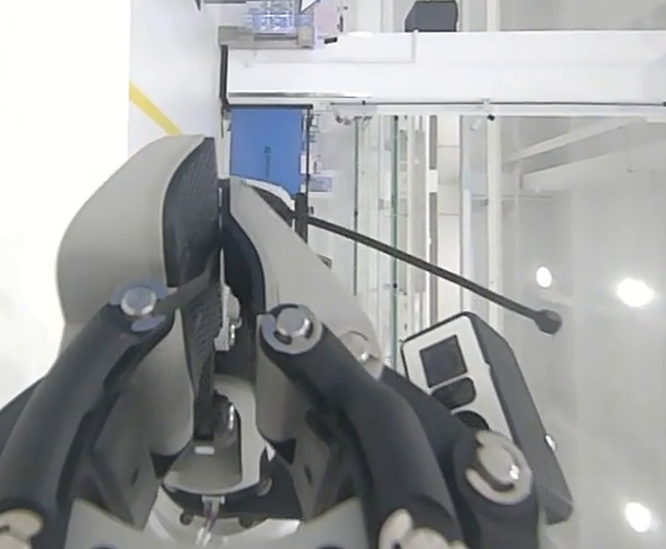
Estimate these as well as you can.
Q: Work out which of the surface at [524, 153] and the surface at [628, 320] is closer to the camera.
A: the surface at [628, 320]
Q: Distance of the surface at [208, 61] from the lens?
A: 406 centimetres
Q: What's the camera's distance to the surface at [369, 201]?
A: 561 centimetres
